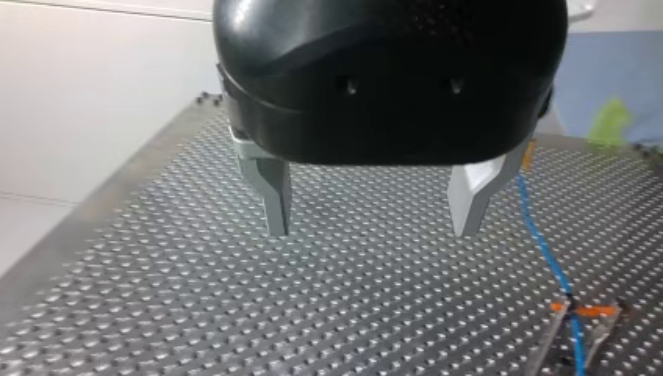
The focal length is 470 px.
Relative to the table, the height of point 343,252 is 0 mm.
